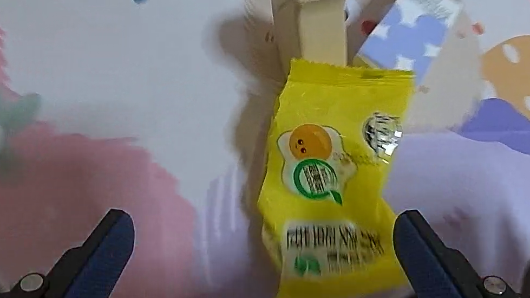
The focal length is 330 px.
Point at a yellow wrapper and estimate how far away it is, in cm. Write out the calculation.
Location: (334, 133)
Edge pixels: (264, 180), (383, 185)
Span in the image = √((383 − 264)² + (185 − 180)²) = 119 px
Real span ≈ 5.2 cm
Depth = focal length × real span ÷ span in the image = 330 × 5.2 ÷ 119 = 14.4 cm
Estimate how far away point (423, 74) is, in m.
0.15
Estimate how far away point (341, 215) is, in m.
0.14
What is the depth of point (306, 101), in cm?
14.2
